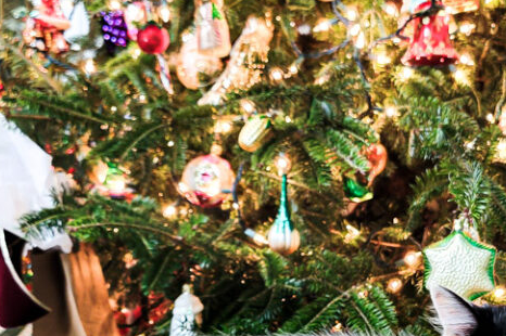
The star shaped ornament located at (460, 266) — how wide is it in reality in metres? 0.08 meters
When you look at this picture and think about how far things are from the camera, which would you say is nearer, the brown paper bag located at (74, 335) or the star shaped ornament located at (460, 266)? The star shaped ornament
